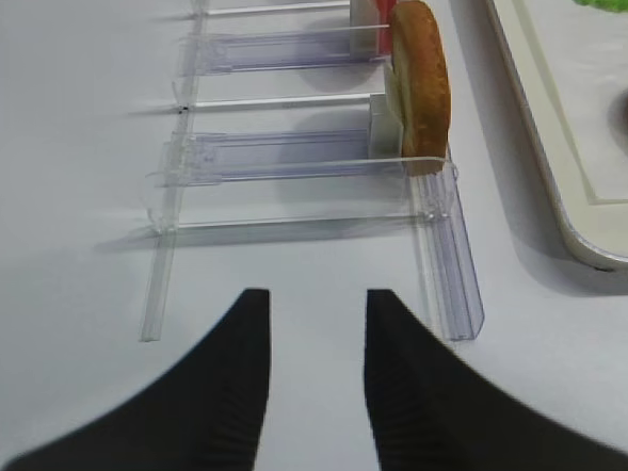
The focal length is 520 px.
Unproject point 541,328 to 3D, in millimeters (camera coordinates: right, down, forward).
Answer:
(121, 49, 282)

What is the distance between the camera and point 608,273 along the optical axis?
29.6cm

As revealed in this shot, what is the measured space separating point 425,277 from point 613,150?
15.4cm

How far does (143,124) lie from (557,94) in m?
0.29

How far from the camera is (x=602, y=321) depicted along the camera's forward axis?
0.28m

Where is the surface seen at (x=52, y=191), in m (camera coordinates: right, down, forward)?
(-0.173, -0.030, 0.349)

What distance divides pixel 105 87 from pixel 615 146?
14.32 inches

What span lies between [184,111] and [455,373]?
0.34 metres

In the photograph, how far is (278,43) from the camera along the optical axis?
16.18 inches

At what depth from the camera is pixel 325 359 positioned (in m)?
0.28

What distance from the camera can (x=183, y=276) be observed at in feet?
1.02

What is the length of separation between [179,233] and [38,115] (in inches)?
6.31

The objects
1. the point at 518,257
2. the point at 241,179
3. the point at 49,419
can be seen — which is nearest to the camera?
the point at 49,419

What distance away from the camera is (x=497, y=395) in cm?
7.6

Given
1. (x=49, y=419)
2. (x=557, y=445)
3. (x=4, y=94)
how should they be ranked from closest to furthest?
(x=557, y=445) < (x=49, y=419) < (x=4, y=94)

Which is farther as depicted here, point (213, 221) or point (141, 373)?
point (213, 221)

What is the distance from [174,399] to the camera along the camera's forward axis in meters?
0.07

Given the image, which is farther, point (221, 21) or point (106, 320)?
point (221, 21)

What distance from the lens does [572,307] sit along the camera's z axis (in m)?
0.29

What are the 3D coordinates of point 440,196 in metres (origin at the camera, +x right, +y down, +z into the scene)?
(0.080, -0.024, 0.326)

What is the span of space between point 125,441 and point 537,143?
1.040 feet

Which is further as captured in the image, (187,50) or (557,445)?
(187,50)

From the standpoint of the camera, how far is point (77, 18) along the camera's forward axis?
17.44 inches
